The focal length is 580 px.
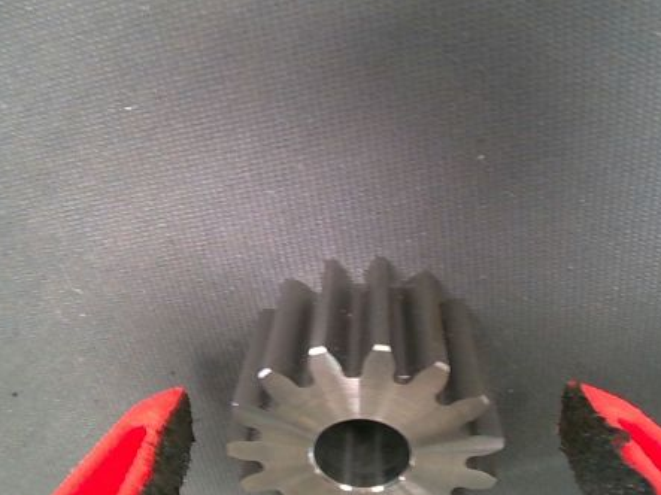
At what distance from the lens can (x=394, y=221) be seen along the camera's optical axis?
0.310 feet

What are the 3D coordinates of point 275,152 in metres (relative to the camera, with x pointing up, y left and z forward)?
(0.015, 0.009, 0.090)

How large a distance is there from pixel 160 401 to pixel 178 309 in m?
0.019

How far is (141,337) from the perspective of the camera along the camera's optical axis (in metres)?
0.109

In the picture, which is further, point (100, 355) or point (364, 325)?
point (100, 355)

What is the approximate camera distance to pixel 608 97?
83mm

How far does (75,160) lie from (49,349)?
0.042 meters

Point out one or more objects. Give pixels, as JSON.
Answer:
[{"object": "gear", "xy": [360, 421]}]

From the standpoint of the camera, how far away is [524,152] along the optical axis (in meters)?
0.088

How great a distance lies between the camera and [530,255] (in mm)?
96

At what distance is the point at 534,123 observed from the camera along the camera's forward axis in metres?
0.086

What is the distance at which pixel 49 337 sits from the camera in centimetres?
11.0

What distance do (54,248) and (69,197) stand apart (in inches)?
0.43

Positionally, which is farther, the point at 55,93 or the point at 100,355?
the point at 100,355

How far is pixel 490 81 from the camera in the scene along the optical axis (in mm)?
83

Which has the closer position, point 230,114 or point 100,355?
point 230,114

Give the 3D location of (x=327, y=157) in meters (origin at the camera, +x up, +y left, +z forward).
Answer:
(0.014, 0.000, 0.090)
